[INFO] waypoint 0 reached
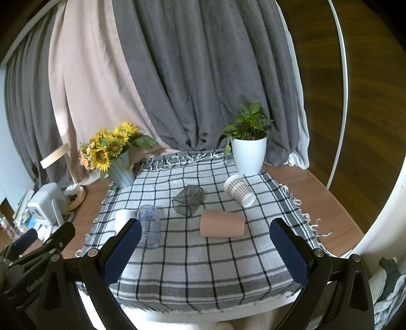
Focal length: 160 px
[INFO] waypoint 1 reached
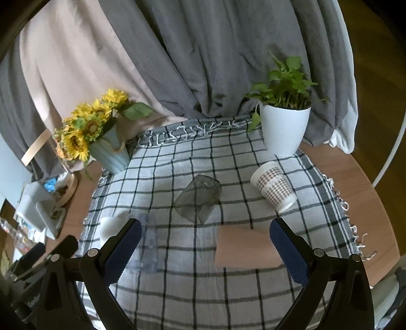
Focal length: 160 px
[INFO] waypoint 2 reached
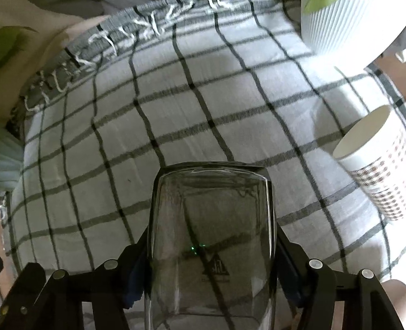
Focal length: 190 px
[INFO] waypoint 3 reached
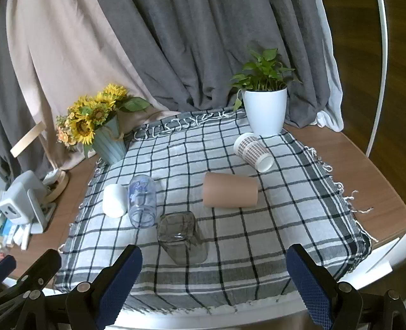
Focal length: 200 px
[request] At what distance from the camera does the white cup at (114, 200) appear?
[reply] 42.8 cm
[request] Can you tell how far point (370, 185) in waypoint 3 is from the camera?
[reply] 35.0 cm
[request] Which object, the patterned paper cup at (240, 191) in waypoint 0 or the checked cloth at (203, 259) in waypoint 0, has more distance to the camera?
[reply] the patterned paper cup
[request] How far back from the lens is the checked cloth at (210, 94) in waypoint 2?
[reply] 18.6 cm
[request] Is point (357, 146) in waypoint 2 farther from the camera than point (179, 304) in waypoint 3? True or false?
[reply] false
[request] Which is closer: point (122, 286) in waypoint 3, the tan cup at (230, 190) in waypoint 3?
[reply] point (122, 286) in waypoint 3
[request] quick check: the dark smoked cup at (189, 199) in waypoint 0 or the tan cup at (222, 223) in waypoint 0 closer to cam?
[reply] the tan cup
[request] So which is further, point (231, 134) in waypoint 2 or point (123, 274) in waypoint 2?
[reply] point (231, 134) in waypoint 2
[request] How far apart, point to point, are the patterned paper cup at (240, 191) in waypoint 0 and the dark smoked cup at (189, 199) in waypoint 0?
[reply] 17.8 cm
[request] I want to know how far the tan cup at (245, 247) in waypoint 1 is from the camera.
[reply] 20.7 cm
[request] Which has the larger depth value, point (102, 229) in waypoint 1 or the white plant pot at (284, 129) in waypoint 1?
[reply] the white plant pot at (284, 129) in waypoint 1
